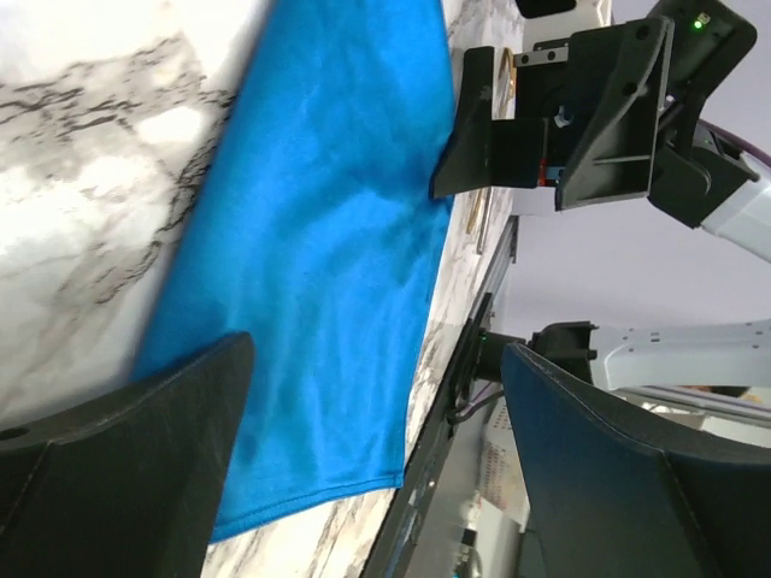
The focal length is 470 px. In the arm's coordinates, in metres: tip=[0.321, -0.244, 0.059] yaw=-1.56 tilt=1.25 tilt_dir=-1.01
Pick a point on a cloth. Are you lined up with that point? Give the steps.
Cloth: at (315, 237)
Spot straight below the gripper: (263, 334)
Offset right in the picture ≈ 0.035 m
Offset up in the picture ≈ 0.026 m
Picture right, in the arm's axes = (cos(yaw), sin(yaw)) = (cos(-1.56), sin(-1.56)) = (0.011, -1.000)
Picture up, in the arm's axes = (-sin(yaw), cos(yaw)) = (1.000, 0.011)
Move = offset right · picture right + offset up · picture up = 0.035 · (0.011, -1.000) + 0.026 · (1.000, 0.011) = (0.026, -0.035) m
Goal = tip + move = (0.321, -0.244) + (0.026, -0.035) = (0.347, -0.279) m
Length of the move = √(0.026² + (-0.035)²) = 0.044 m
Lined up (within 0.02 m)? 0.044 ≥ 0.02, so no
